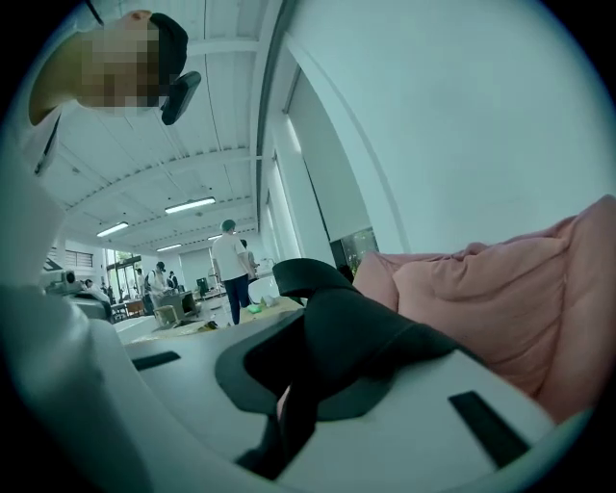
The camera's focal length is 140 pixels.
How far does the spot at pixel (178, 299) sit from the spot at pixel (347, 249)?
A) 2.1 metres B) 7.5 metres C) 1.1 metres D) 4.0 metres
D
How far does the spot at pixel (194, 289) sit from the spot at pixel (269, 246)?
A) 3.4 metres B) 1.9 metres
A
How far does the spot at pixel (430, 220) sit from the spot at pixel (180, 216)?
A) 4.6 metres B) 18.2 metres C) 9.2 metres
A
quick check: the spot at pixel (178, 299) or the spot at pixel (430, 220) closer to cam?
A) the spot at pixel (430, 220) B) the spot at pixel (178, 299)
A
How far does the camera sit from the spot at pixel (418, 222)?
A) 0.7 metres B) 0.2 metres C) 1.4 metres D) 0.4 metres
D
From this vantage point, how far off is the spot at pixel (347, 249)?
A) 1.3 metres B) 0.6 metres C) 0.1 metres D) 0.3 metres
A
